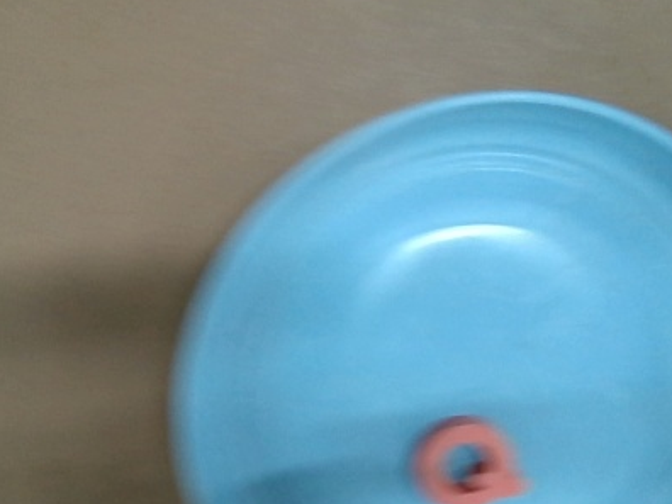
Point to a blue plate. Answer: (538,291)
